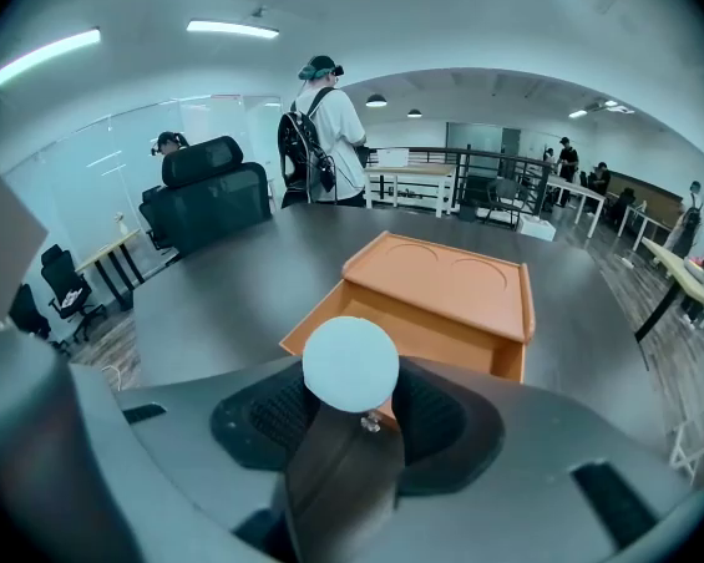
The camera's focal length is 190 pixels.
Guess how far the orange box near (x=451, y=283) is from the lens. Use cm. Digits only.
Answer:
23.8
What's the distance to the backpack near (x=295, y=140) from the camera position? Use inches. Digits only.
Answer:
34.6
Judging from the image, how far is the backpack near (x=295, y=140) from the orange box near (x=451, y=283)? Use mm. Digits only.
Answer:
1123
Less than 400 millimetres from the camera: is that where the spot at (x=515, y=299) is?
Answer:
yes
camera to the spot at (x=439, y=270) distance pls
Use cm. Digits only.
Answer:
25.9
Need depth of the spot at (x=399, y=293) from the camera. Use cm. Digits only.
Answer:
23.6
